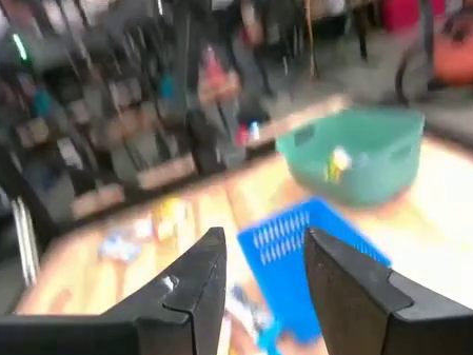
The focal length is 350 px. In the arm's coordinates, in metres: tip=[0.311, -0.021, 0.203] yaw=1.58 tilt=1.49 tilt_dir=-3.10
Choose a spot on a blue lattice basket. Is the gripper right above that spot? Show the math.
Blue lattice basket: pixel (281, 276)
Going straight down, the gripper lands: below the image
Gap right in the image ≈ -0.031 m
Gap up in the image ≈ 0.226 m
Image right, in the arm's axes = (cos(yaw), sin(yaw)) = (cos(1.58), sin(1.58)) = (-0.009, 1.000)
Image up, in the arm's axes = (-sin(yaw), cos(yaw)) = (-1.000, -0.009)
Move = gap right · image right + gap up · image up = -0.031 · (-0.009, 1.000) + 0.226 · (-1.000, -0.009) = (-0.226, -0.033) m
Goal = tip + move = (0.311, -0.021) + (-0.226, -0.033) = (0.085, -0.054) m
Distance to move = √((-0.226)² + (-0.033)²) = 0.228 m
Lined up (within 0.02 m)? 0.228 ≥ 0.02, so no
